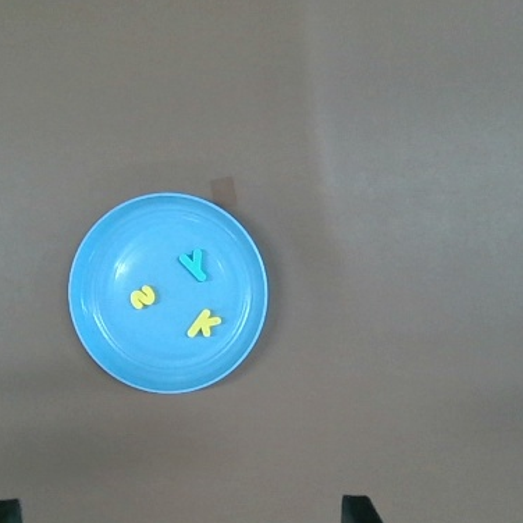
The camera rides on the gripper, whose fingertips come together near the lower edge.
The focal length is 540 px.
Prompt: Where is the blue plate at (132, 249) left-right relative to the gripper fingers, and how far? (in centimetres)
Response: left by 7.8

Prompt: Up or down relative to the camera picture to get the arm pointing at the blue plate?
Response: up

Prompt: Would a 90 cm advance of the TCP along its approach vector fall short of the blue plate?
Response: Nope

